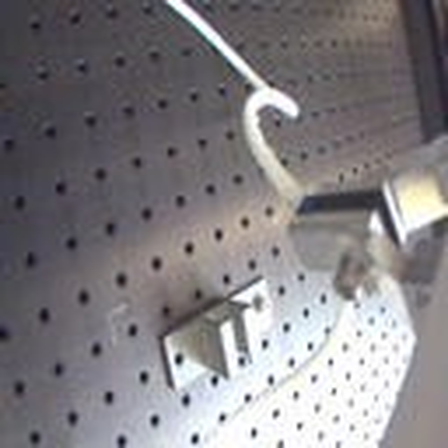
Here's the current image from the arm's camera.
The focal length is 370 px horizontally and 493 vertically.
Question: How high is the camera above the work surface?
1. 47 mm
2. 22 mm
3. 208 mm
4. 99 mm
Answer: 3

